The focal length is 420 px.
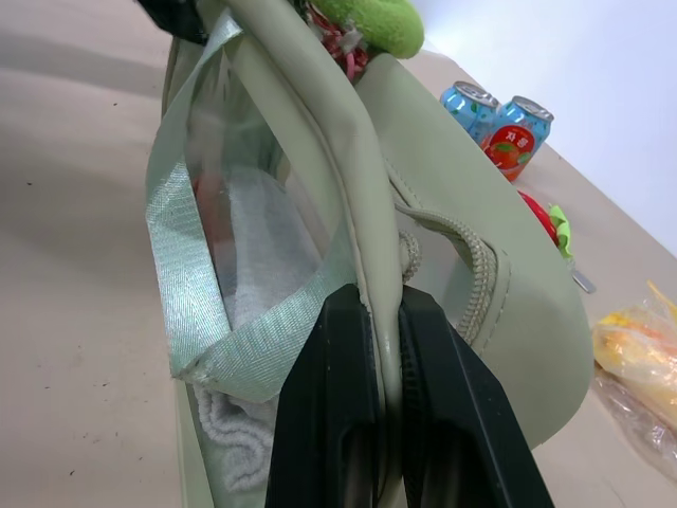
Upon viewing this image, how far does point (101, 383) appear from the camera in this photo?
188 mm

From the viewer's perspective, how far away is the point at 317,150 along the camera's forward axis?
114 millimetres

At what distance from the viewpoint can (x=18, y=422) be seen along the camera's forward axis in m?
0.166

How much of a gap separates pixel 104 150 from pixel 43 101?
74mm

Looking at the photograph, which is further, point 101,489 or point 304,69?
point 101,489

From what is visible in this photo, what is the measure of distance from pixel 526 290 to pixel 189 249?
0.113 m

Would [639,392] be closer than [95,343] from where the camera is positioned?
No

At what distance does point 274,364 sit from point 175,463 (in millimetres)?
104

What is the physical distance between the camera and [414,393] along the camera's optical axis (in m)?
0.066

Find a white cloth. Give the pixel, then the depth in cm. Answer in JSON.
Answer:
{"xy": [254, 287], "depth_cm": 14.8}

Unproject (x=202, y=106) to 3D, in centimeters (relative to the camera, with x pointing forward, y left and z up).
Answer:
(17.6, 5.5, 6.2)

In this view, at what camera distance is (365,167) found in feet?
0.326

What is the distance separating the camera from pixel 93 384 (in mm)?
186

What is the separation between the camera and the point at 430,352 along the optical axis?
6.8cm

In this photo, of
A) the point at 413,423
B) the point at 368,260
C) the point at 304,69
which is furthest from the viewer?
the point at 304,69

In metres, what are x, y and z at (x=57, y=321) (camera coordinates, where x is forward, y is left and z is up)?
(0.201, 0.134, -0.033)

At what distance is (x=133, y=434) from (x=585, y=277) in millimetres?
435

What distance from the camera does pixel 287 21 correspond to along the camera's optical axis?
0.124 metres
